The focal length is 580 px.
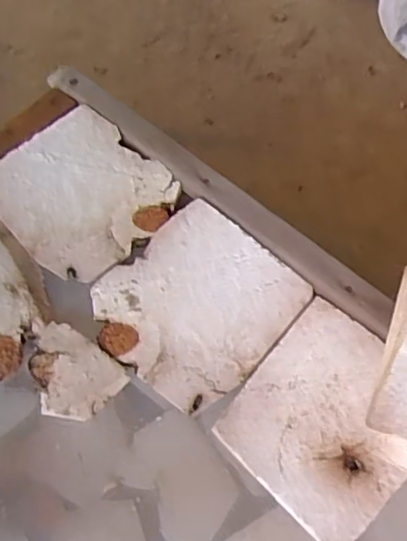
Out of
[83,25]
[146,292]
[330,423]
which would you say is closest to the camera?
[330,423]

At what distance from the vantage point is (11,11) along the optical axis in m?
1.243

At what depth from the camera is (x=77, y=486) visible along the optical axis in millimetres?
371

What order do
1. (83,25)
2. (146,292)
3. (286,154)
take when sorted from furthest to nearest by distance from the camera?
(83,25), (286,154), (146,292)

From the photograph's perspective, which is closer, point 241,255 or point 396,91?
point 241,255

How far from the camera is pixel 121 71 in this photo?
3.864ft

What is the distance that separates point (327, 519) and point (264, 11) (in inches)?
45.52

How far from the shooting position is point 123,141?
40.7 centimetres

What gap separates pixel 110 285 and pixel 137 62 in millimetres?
933

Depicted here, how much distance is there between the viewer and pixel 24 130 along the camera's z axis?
41.5 centimetres

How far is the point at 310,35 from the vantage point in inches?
46.92

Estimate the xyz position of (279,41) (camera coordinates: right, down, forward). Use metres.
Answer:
(0.155, -0.469, 1.187)

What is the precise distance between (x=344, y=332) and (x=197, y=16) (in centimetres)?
103.7

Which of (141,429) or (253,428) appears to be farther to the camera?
(141,429)

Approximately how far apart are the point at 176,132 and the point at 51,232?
0.704 metres

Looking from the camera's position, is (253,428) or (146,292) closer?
(253,428)

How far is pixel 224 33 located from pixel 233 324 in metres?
0.987

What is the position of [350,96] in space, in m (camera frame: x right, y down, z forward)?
(0.285, -0.338, 1.122)

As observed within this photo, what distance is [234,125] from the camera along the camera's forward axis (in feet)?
3.548

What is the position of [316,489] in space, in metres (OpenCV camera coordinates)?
(0.062, 0.119, 0.312)

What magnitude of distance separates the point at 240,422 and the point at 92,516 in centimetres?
11.9

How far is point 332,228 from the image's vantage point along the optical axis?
0.943 m

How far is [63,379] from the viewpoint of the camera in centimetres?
34.3
